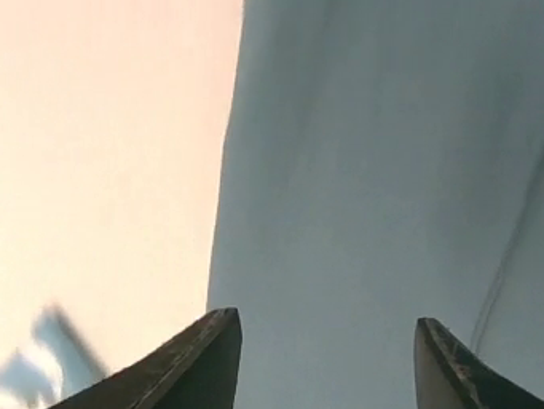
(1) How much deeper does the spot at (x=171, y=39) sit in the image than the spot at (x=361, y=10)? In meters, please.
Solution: 0.056 meters
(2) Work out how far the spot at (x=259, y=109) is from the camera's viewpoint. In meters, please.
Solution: 0.295 meters
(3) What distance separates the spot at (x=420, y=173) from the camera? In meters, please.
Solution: 0.259 meters
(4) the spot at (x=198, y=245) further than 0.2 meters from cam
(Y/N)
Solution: Y
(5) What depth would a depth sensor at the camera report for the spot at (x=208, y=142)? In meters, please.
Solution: 0.316 meters
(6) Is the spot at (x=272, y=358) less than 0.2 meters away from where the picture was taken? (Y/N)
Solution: N
